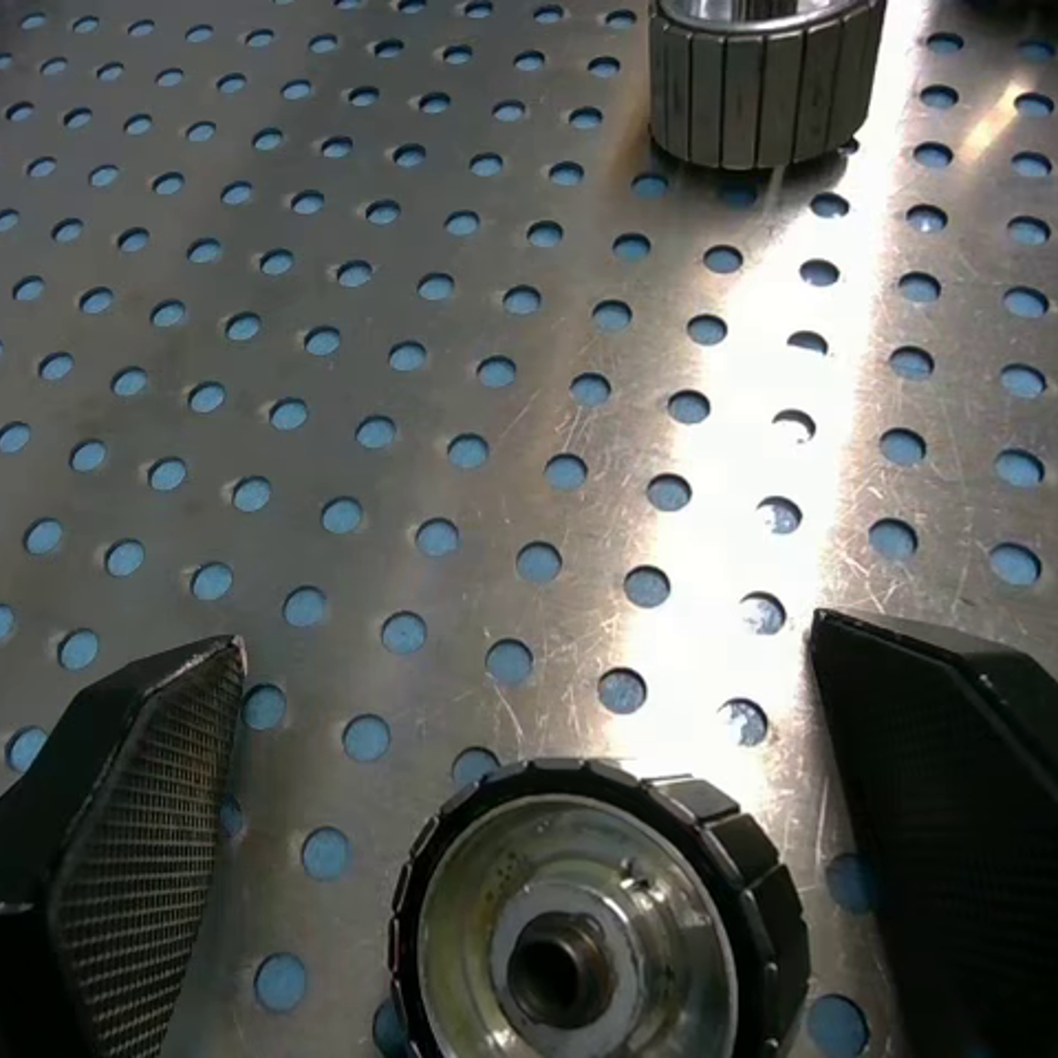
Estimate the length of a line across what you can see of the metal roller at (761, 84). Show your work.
Actual span ≈ 3.3 cm
Edge pixels: (653, 84), (871, 84)
Span in the image = 871 - 653 = 218 px
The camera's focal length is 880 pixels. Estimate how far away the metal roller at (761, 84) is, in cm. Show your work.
Distance = focal length × actual span / span in the image = 880 × 3.3 / 218 = 13.3 cm
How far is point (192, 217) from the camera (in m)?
0.163
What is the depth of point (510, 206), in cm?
15.0
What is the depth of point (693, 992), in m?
0.077
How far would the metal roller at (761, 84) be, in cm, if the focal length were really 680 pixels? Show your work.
Distance = focal length × actual span / span in the image = 680 × 3.3 / 218 = 10.3 cm
